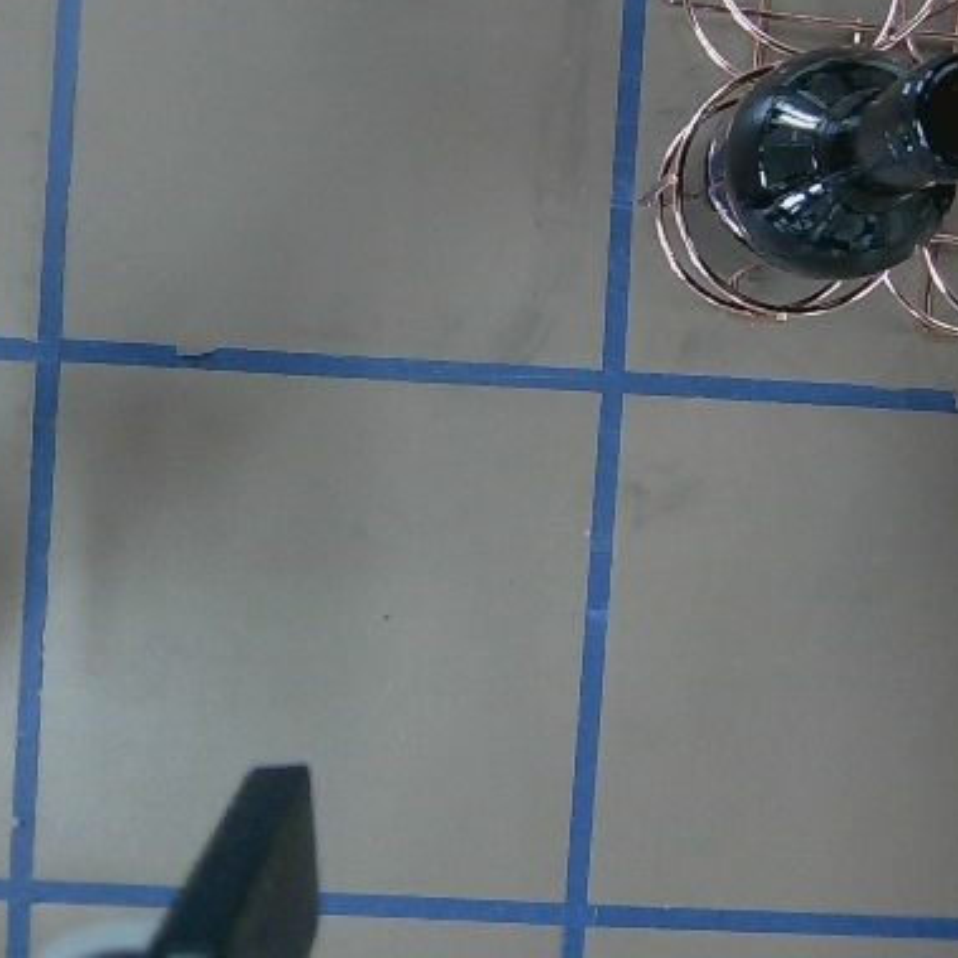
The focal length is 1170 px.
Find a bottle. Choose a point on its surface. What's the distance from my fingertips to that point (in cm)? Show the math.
Where the fingertips would meet: pixel (660, 775), depth ≈ 16.0 cm
Bottle: pixel (848, 150), depth ≈ 31.9 cm
Forward = object depth - fingertip depth = 31.9 - 16.0 = 15.9 cm
Right of the fingertips ≈ 6.3 cm
Down from the fingertips ≈ -11.3 cm
Distance = √(forward² + right² + down²) = √(15.9² + 6.3² + (-11.3)²) = 20.5 cm
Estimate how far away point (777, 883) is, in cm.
52.7
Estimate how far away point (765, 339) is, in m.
0.517
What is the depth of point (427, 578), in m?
0.516
